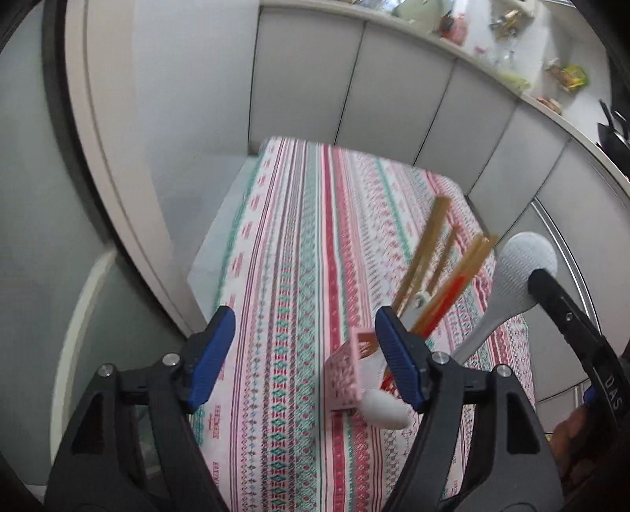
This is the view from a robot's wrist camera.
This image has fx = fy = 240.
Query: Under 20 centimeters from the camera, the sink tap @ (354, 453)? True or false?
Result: No sink tap in view
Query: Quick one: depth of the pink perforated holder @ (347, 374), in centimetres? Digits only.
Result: 18.5
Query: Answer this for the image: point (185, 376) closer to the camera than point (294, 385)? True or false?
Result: True
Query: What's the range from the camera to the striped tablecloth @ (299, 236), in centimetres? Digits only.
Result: 39.2
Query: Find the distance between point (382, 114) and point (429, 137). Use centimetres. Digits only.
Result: 25.9
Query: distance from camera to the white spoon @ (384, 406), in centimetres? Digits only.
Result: 12.8
